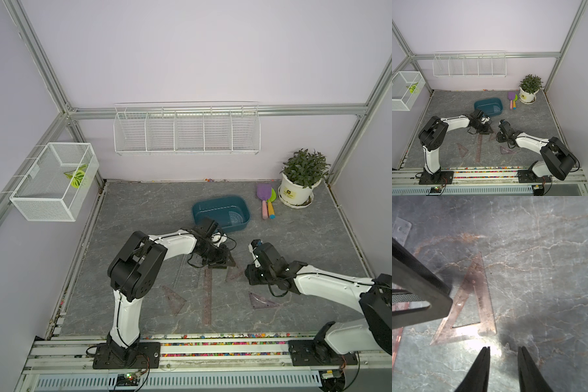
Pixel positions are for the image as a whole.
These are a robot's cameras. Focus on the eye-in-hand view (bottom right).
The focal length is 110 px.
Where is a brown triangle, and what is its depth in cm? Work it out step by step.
Position in the image: (481, 301)
Endpoints: (453, 298), (494, 319)
Size in pixels = sqrt((494 - 453)**2 + (319 - 298)**2) = 46 px
Real size ~ 5.4 cm
Depth = focal length * real size / size in pixels = 110 * 5.4 / 46 = 12.9 cm
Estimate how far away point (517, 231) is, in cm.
11.6
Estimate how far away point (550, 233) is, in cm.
10.8
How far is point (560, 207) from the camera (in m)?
0.107
